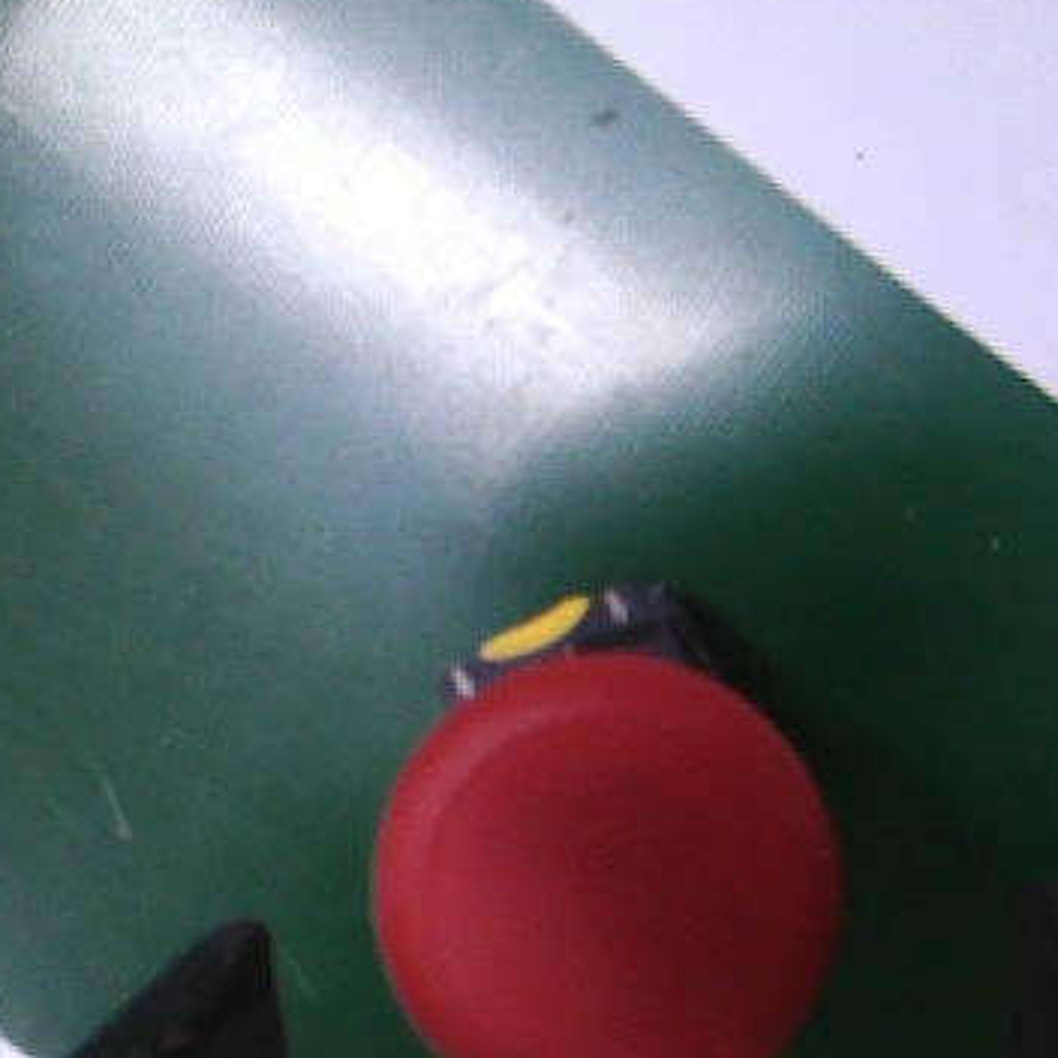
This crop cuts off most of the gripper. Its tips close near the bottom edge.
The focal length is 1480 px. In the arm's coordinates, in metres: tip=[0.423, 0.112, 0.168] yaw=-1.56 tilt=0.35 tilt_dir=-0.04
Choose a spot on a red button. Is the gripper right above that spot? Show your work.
Red button: at (608, 849)
Where the gripper would land: (659, 966)
Error right in the image ≈ -0.004 m
Error up in the image ≈ 0.010 m
Image right, in the arm's axes = (cos(yaw), sin(yaw)) = (cos(-1.56), sin(-1.56)) = (0.011, -1.000)
Image up, in the arm's axes = (-sin(yaw), cos(yaw)) = (1.000, 0.011)
Move = error right × image right + error up × image up = -0.004 × (0.011, -1.000) + 0.010 × (1.000, 0.011) = (0.010, 0.004) m
Goal = tip + move = (0.423, 0.112) + (0.010, 0.004) = (0.433, 0.116) m
Length of the move = √(0.010² + 0.004²) = 0.011 m
Lined up (within 0.02 m)? 0.011 < 0.02, so yes
